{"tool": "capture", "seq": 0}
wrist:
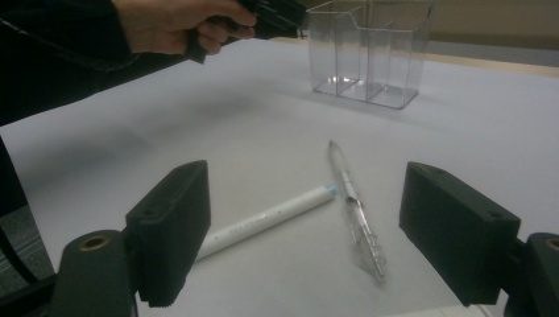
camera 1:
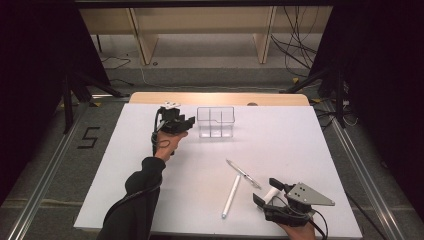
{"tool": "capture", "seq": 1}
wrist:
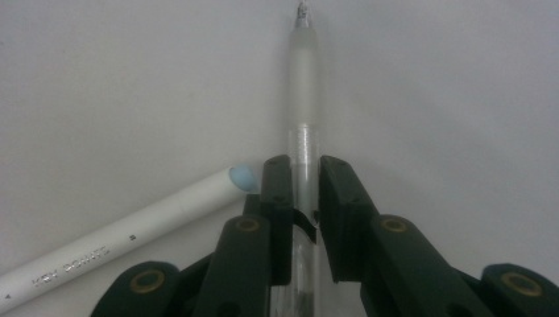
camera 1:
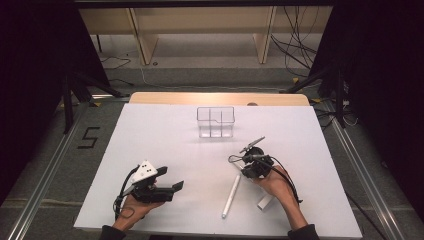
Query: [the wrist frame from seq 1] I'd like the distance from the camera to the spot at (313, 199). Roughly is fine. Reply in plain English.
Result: 89 mm, roughly.
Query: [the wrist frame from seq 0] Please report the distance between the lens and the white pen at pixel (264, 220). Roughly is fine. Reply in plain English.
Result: I'd say 206 mm.
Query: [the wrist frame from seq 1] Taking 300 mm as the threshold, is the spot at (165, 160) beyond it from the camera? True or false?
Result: false
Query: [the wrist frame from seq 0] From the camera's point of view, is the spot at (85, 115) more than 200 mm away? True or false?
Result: true
